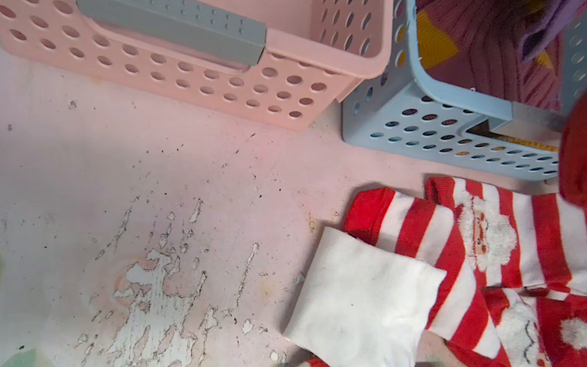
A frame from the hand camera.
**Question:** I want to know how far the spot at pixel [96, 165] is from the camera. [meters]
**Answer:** 0.195 meters

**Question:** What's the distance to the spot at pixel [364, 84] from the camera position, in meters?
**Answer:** 0.246 meters

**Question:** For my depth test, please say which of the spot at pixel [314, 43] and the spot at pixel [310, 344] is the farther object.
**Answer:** the spot at pixel [310, 344]

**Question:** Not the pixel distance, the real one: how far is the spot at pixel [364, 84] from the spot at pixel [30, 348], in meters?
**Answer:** 0.250 meters

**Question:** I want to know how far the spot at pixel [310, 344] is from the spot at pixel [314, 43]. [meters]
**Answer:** 0.155 meters

